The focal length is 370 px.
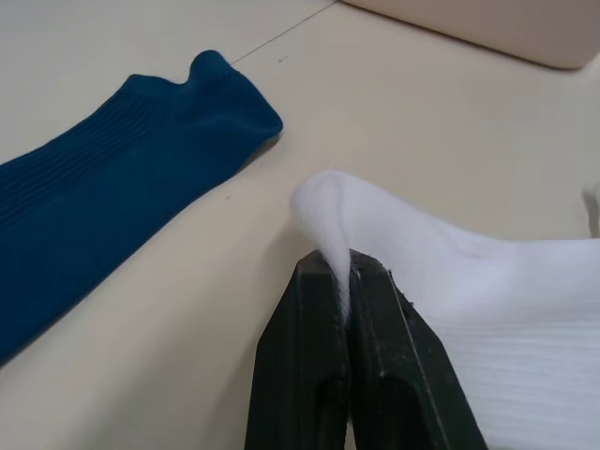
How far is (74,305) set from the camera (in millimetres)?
114

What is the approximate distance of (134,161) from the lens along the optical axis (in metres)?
0.153

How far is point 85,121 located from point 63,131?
0.034 feet

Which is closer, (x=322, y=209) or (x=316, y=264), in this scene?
(x=316, y=264)

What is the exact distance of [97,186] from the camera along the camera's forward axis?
0.142 meters

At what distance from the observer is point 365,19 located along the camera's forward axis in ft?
0.991

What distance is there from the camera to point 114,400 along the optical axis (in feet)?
0.327

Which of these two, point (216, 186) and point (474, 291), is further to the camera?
point (216, 186)

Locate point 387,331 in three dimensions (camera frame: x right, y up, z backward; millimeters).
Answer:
(15, -17, -61)

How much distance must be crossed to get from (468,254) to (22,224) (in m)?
0.149

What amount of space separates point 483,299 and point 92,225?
0.130 m

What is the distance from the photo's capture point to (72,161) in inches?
5.89

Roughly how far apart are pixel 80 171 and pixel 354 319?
13.2 cm

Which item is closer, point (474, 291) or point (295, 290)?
point (295, 290)

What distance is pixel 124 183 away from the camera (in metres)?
0.144

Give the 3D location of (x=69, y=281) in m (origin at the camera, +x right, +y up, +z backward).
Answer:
(-0.073, -0.018, -0.117)

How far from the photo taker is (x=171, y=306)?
0.386 ft

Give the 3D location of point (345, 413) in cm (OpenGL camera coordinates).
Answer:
(0.7, -2.9, -5.8)

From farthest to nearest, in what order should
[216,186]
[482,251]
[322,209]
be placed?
[216,186] > [482,251] > [322,209]

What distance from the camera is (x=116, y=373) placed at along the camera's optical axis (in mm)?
104

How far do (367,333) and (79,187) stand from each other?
0.128 m

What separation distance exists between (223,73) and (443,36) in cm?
19.8

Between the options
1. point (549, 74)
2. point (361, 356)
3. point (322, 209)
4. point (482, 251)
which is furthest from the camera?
point (549, 74)
